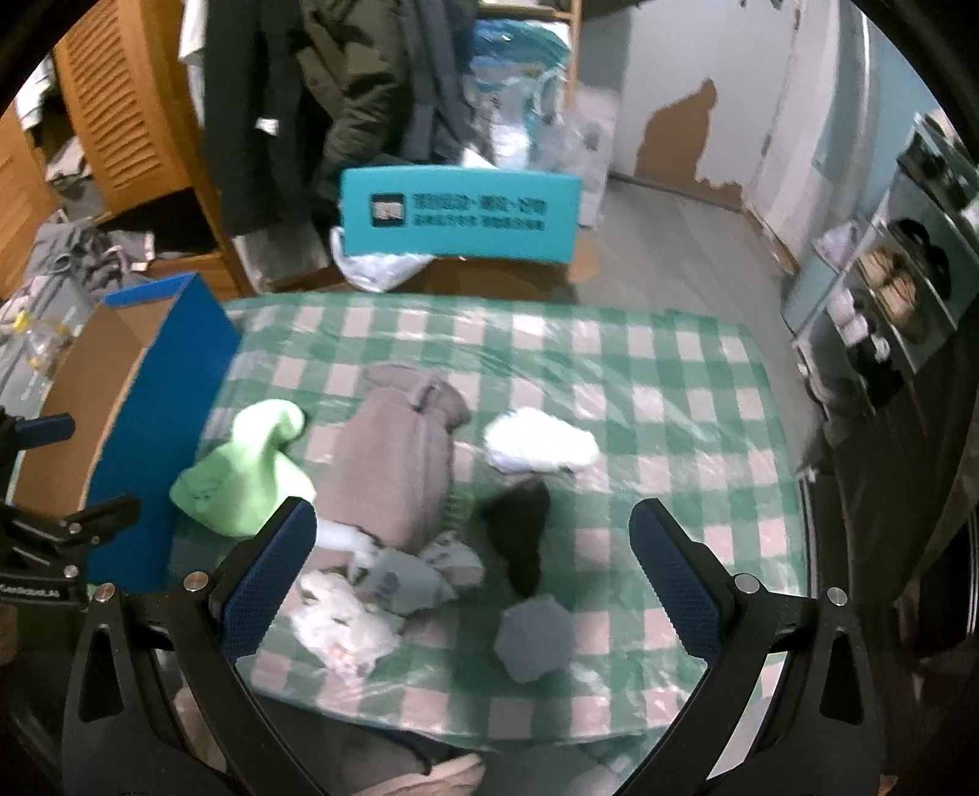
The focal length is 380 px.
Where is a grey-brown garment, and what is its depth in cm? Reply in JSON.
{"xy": [385, 485], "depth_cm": 26.2}
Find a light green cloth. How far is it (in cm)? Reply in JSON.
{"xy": [236, 487], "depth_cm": 25.3}
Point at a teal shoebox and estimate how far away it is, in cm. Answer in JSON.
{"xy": [460, 211], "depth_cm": 48.2}
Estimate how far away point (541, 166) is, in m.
0.471
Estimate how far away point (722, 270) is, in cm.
104.3
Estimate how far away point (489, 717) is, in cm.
18.5
